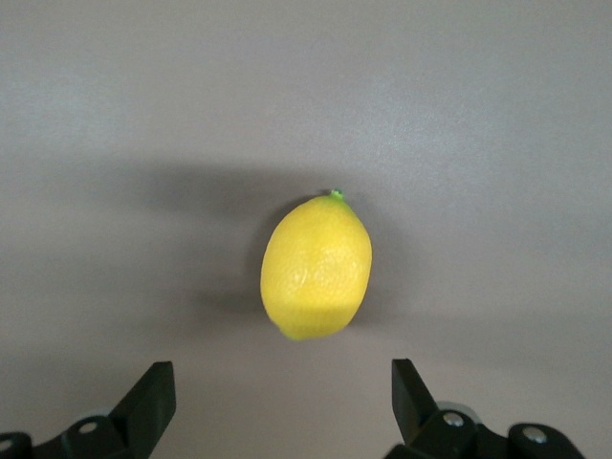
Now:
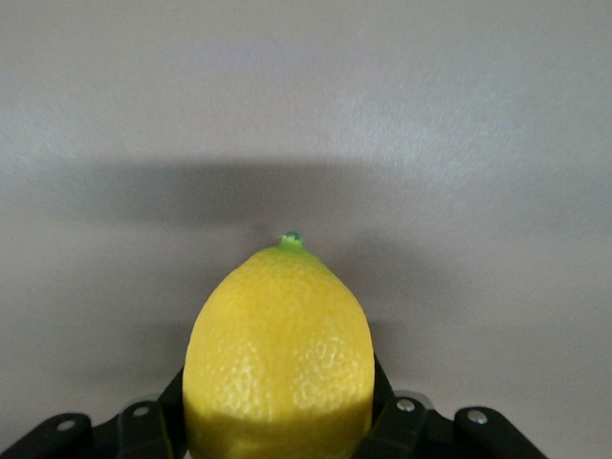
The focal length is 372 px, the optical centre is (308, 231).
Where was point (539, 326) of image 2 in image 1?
[496, 254]
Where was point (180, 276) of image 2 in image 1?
[252, 201]
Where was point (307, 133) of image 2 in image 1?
[350, 108]
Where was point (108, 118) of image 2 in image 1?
[214, 86]
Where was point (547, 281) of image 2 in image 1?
[504, 223]
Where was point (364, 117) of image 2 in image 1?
[390, 100]
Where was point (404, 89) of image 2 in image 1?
[419, 83]
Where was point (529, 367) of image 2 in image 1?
[487, 283]
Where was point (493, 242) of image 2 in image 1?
[470, 192]
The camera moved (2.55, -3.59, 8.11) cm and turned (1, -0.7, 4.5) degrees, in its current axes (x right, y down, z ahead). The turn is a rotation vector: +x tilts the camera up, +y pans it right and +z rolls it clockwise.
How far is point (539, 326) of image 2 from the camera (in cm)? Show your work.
Match in image 1: (496, 254)
Lens distortion: small
Without the rotation = (496, 254) rotated by (-1, 0.7, -4.5) degrees = (503, 246)
Parallax in y = 246 − 326 = -80 px
Pixels from centre = 246 − 231 = 15 px
Depth = (focal length × move down − pixels from centre × move ahead) / parallax = (372 × (-3.59) − 15 × 8.11) / (-80) = (-1335.48 − 121.65) / (-80) = -1457.13 / (-80) = 18.2 cm
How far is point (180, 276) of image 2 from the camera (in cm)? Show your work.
Match in image 1: (252, 201)
Lens distortion: small
Without the rotation = (252, 201) rotated by (-1, 0.7, -4.5) degrees = (255, 212)
Parallax in x = 255 − 180 = 75 px
Pixels from centre = 255 − 308 = -53 px
Depth = (focal length × move right − pixels from centre × move ahead) / parallax = (372 × 2.55 − (-53) × 8.11) / 75 = (948.6 − (-429.83)) / 75 = 1378.43 / 75 = 18.4 cm
